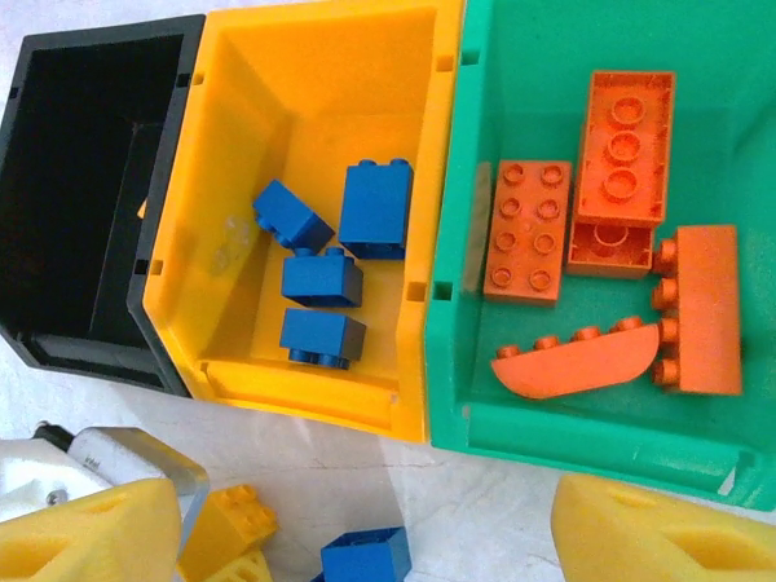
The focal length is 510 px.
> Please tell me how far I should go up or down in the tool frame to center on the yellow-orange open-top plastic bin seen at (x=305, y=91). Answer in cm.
5.9 cm up
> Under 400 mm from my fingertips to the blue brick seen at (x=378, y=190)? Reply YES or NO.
YES
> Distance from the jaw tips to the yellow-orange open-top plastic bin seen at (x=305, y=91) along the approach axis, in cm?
about 22.0 cm
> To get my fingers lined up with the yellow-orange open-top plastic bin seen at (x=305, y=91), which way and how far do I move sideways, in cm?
2.9 cm left
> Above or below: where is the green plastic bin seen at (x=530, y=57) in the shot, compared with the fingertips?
above
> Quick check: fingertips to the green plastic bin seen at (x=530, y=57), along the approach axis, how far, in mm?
about 169 mm
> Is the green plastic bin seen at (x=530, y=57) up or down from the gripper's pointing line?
up
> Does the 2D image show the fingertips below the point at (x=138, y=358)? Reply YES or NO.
YES
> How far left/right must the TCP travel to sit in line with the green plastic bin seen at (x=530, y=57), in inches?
2.8 in right
